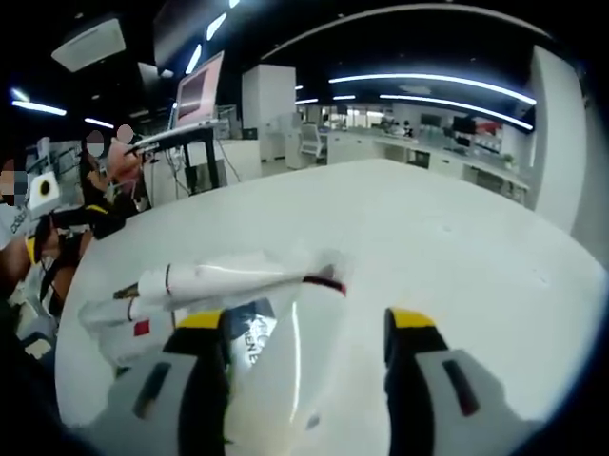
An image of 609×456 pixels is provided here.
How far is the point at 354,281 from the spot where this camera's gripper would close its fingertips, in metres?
0.084

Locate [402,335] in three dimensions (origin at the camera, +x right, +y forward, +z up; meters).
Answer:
(0.046, 0.074, -0.050)

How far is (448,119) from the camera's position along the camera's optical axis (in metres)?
3.211

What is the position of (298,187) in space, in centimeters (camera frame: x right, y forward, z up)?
(-1.2, 46.2, 9.0)

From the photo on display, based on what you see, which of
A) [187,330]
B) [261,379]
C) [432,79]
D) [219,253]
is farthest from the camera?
[432,79]

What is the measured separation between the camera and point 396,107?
3.929 meters

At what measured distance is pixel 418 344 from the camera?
6.5 centimetres

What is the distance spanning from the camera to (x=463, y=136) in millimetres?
3097

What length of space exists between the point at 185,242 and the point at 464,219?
1.700 ft

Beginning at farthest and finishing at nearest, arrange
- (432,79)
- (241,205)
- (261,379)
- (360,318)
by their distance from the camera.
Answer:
(432,79) > (241,205) > (360,318) > (261,379)

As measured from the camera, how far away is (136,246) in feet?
0.824

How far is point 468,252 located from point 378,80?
4996mm

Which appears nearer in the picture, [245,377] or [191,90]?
[245,377]

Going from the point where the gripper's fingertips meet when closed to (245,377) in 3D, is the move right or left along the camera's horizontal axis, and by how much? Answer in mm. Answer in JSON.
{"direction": "left", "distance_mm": 51}

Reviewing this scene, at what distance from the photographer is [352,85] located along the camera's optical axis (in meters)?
3.906

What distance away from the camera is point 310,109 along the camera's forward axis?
14.839ft

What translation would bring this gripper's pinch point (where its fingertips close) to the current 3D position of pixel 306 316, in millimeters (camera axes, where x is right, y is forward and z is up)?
(-9, 3, -8)

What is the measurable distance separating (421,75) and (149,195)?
4873mm

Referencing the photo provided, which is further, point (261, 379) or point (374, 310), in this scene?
point (374, 310)

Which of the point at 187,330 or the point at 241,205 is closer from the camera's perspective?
the point at 187,330

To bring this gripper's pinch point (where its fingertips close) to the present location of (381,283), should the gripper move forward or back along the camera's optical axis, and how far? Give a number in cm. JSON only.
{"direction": "forward", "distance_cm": 6.8}

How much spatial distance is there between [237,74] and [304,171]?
16.455ft

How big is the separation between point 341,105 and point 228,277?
516.4cm

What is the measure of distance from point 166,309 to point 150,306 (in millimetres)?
18

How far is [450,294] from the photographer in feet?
0.546

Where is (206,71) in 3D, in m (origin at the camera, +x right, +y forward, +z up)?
(-0.323, 0.456, 0.513)

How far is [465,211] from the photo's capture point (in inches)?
14.06
